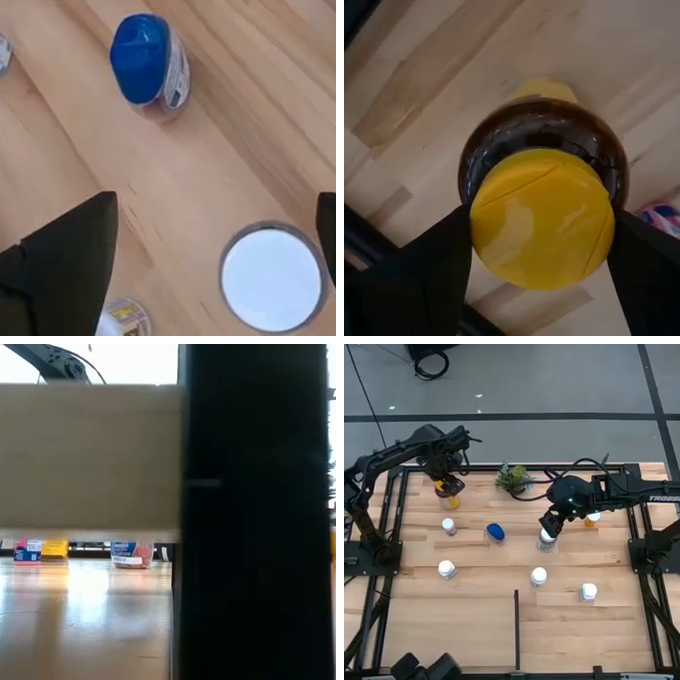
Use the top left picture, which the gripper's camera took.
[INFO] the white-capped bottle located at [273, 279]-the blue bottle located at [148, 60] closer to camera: the white-capped bottle
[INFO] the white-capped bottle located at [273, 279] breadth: 5.5 cm
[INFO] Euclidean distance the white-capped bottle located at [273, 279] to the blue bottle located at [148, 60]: 16.3 cm
